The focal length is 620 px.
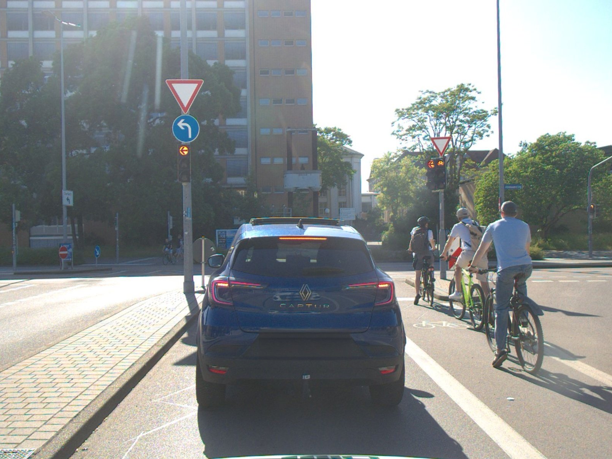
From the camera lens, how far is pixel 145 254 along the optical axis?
50392 mm

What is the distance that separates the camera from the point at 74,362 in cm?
643

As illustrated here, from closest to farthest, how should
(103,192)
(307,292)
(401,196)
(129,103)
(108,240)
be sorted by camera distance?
(307,292), (103,192), (129,103), (108,240), (401,196)

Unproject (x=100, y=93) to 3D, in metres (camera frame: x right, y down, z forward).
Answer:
(-16.47, -10.34, 49.12)

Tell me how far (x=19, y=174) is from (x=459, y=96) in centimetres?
4410

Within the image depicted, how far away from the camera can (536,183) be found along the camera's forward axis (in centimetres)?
4230

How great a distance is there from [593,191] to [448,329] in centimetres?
4187

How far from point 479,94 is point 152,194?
39235mm

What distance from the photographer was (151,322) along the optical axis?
30.7 feet

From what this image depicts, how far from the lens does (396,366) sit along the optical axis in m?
4.89

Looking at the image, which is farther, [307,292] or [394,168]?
[394,168]

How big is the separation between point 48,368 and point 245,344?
256cm

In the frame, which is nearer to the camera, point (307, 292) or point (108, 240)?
point (307, 292)

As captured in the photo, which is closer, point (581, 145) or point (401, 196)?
point (581, 145)

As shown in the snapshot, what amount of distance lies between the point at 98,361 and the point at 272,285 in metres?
2.72

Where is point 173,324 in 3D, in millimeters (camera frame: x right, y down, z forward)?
(-1968, 1334, 9112)

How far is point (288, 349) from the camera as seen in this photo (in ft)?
16.2

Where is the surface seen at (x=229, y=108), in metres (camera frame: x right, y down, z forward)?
(-6.90, -10.43, 55.71)

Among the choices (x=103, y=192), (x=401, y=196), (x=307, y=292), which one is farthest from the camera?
(x=401, y=196)

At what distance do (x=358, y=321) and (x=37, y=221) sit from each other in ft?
189

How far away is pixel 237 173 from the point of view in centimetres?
7938

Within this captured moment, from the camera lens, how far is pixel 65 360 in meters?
6.65

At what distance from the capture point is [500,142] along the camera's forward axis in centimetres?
2578
